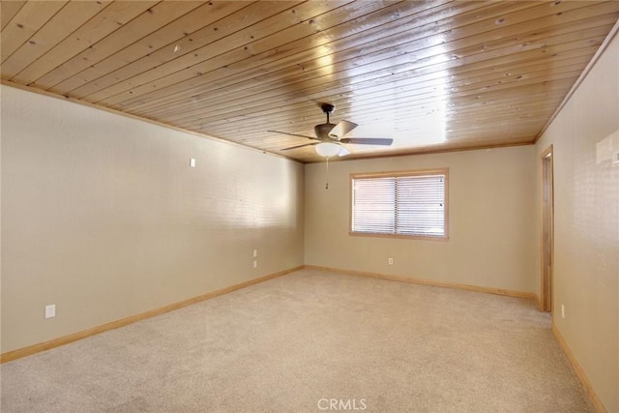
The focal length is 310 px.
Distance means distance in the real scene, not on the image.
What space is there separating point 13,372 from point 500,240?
5.87 m

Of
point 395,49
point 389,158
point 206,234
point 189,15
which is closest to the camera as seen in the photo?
point 189,15

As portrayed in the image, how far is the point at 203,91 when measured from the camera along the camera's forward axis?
283 centimetres

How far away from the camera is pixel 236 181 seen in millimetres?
4934

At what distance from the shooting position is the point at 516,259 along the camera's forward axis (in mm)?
4672

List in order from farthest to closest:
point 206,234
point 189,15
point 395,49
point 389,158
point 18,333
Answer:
point 389,158 > point 206,234 > point 18,333 > point 395,49 > point 189,15

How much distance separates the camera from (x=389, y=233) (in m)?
5.77

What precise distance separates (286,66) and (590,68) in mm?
2159

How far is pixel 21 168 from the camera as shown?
2701 mm

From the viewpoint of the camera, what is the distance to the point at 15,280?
2674 millimetres

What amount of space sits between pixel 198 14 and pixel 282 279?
15.3ft

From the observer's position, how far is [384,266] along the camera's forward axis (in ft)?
18.9

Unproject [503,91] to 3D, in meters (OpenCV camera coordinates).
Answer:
(1.70, -1.01, 2.69)

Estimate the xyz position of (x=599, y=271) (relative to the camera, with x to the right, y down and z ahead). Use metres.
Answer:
(1.92, 0.43, 2.04)

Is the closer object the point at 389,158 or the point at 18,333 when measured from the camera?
the point at 18,333

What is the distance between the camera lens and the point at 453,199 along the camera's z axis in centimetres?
516

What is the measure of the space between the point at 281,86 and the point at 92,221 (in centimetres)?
240

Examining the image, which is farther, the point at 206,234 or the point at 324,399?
the point at 206,234

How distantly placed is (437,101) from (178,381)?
10.8 ft

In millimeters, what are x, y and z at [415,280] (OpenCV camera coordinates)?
(1870, 1298, 5426)

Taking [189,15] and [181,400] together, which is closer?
[189,15]

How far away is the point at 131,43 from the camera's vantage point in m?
2.01

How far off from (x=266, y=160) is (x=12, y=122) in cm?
345
